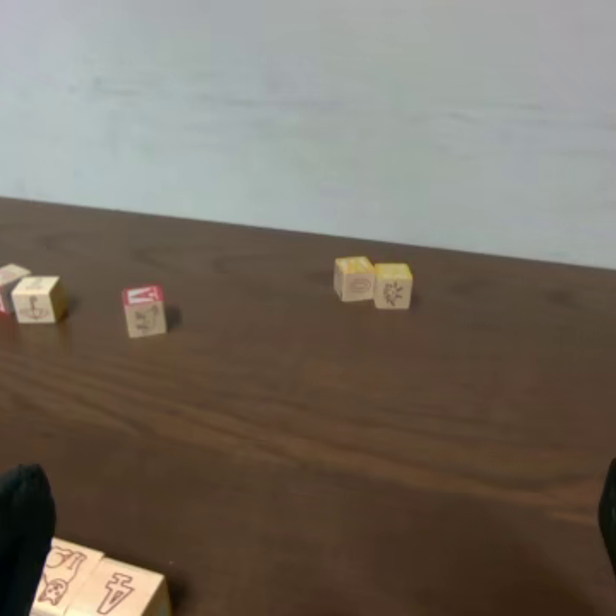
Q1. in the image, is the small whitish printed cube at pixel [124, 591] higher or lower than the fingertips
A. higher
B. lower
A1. B

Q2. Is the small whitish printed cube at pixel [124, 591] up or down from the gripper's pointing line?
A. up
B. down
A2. B

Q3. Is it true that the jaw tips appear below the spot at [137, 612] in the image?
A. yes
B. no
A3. B

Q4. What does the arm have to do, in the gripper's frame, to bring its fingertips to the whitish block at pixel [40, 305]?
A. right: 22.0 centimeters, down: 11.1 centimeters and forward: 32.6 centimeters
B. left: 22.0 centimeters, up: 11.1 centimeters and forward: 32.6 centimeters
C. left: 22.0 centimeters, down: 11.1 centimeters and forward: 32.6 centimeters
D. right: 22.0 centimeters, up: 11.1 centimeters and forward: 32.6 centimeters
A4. C

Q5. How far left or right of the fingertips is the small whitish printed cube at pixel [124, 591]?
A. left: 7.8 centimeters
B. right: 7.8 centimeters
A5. A

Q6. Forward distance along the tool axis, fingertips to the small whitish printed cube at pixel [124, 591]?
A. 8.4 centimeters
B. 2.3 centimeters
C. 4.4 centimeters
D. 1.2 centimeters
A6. A

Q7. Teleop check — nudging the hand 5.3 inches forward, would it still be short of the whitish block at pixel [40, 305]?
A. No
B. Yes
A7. B

